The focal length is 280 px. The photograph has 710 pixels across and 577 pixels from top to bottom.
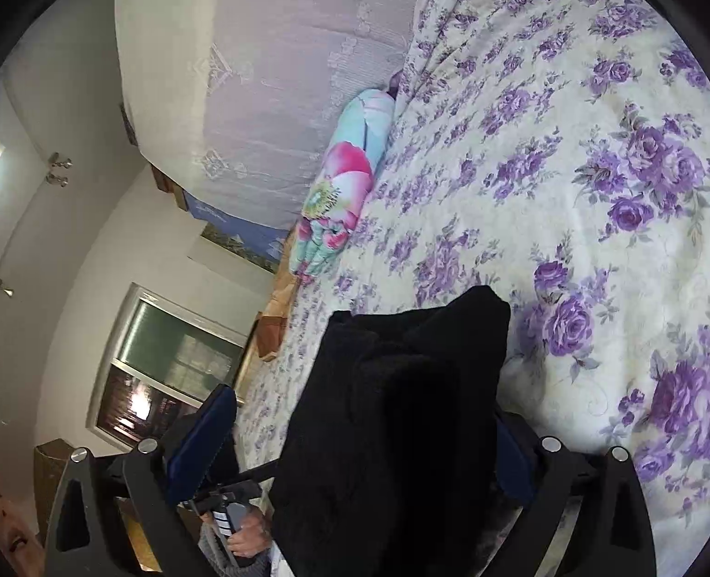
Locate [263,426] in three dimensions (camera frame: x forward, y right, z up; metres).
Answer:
(0.587, -0.217, -0.324)

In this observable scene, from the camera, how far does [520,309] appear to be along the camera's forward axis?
0.381ft

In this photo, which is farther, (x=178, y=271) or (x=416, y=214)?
(x=178, y=271)

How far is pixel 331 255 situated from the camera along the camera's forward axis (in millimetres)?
656

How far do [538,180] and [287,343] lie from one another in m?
0.699

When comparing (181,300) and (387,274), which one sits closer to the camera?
(387,274)

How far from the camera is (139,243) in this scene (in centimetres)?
167.8

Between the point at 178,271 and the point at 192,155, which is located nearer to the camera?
the point at 192,155

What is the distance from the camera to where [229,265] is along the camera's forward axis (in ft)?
6.297

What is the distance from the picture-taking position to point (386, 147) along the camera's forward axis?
23.43 inches

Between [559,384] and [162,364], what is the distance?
223.5 centimetres

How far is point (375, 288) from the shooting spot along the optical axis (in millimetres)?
328

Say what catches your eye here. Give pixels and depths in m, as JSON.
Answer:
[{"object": "pale headboard", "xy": [267, 98], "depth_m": 0.697}]

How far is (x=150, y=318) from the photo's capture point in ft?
5.525

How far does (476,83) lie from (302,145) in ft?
2.342

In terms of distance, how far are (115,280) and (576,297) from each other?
2.400 meters

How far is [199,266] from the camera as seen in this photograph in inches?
72.43

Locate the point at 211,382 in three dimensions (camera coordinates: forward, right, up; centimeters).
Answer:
(179.4, -104.4, -67.3)
